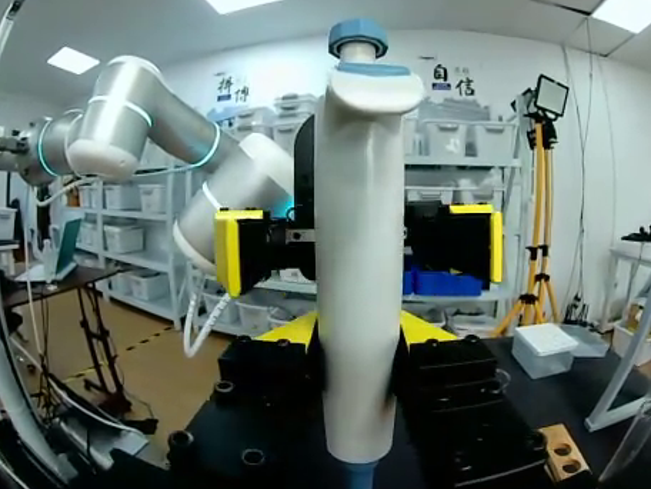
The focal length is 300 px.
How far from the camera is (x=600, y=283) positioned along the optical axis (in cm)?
187.7

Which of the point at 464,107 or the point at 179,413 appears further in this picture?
the point at 464,107

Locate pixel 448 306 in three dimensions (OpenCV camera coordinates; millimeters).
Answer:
(933, 501, 2155)

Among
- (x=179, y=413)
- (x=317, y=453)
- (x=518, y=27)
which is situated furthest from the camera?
(x=518, y=27)

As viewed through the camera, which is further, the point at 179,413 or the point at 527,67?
the point at 527,67

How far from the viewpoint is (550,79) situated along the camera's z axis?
112.0cm

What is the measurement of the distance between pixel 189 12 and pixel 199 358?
8.838 ft

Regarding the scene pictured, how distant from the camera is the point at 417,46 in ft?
6.696

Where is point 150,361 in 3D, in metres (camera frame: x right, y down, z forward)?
(-1.233, 0.846, 1.746)

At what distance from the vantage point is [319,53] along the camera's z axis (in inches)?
89.17

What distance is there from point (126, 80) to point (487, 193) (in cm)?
172.5

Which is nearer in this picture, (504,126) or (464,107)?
(504,126)

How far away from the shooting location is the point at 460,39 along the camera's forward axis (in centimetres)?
193.4

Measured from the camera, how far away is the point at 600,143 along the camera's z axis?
1723mm

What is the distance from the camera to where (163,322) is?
94.01 inches

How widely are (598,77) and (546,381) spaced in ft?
9.918

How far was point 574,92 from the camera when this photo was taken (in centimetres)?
171.9

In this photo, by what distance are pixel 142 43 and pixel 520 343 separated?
356.4 centimetres

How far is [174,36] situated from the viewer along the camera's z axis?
6.945 ft

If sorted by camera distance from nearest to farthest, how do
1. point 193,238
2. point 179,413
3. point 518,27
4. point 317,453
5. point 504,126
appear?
point 193,238
point 317,453
point 179,413
point 504,126
point 518,27

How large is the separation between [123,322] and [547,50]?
14.943ft

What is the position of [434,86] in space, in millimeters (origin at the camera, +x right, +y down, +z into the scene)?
(861, -1255, 2059)

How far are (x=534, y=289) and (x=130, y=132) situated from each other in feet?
7.414
